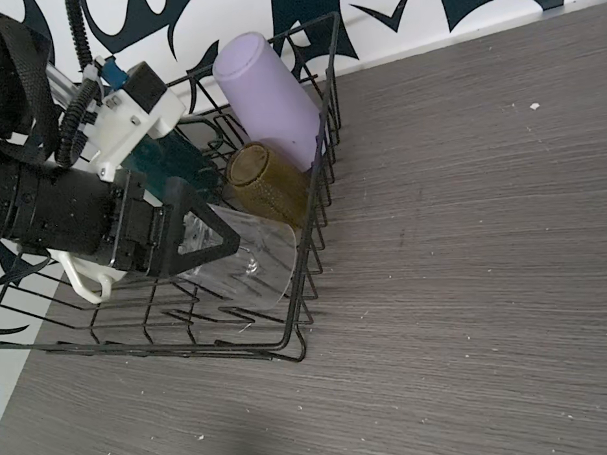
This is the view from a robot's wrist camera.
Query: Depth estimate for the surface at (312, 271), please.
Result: The surface at (312, 271) sits about 46.2 cm away.
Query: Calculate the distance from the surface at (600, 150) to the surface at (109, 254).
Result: Approximately 40.0 cm.
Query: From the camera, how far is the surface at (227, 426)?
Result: I'd estimate 43.2 cm.
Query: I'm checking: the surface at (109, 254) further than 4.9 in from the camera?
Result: Yes.
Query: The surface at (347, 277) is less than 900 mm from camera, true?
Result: Yes.
